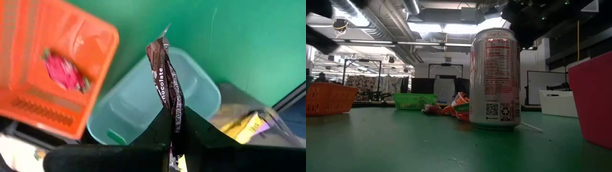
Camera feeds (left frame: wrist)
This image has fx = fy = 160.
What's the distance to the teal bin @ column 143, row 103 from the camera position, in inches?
I'd say 9.7 in.
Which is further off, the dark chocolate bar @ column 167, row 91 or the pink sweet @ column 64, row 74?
The pink sweet is the farther one.
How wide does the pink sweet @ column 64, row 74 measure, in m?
I'd estimate 0.033 m.
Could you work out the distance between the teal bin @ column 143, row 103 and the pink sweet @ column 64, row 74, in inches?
About 4.6 in.
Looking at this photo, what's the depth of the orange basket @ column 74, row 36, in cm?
Around 19.7 cm.
